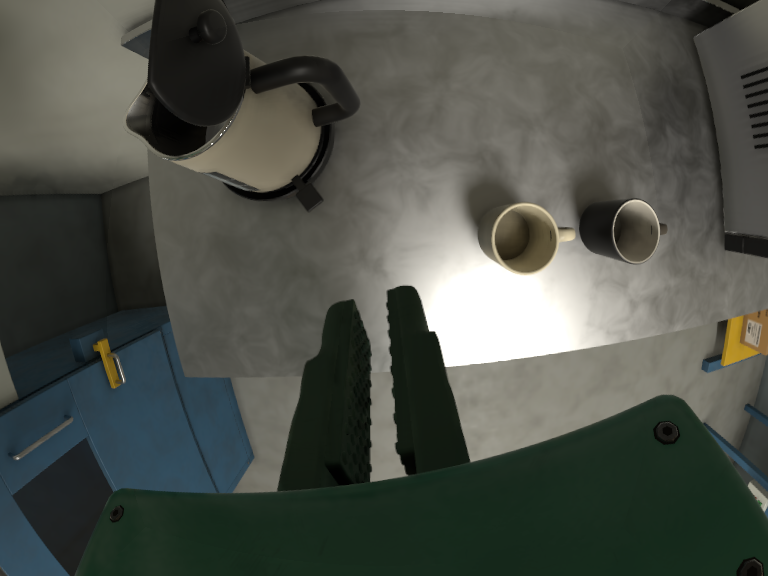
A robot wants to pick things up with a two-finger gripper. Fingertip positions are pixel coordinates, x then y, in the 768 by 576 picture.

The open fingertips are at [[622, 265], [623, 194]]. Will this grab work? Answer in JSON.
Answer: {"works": true}

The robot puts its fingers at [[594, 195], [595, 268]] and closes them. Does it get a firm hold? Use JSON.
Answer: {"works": false, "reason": "slips"}

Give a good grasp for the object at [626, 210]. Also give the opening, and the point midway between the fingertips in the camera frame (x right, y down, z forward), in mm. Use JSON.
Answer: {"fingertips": [[621, 265], [624, 194]], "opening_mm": 90, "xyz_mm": [303, -73, 372]}

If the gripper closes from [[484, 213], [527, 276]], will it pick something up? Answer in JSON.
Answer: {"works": true}

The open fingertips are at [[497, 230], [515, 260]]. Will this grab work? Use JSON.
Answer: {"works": false, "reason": "too_narrow"}

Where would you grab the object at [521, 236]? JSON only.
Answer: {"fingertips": [[497, 267], [509, 201]]}

